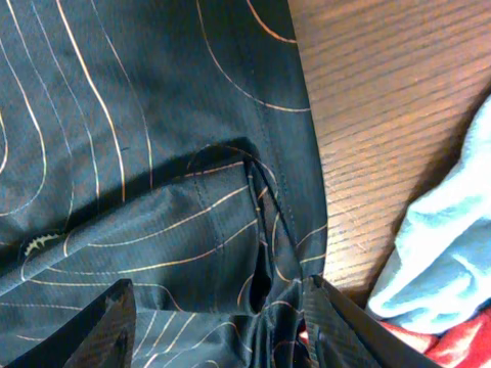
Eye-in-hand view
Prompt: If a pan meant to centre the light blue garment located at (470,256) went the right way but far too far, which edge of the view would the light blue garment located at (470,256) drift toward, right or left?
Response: left

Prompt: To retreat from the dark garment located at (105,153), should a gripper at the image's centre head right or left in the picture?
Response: right

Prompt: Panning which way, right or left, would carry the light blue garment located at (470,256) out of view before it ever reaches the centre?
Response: left

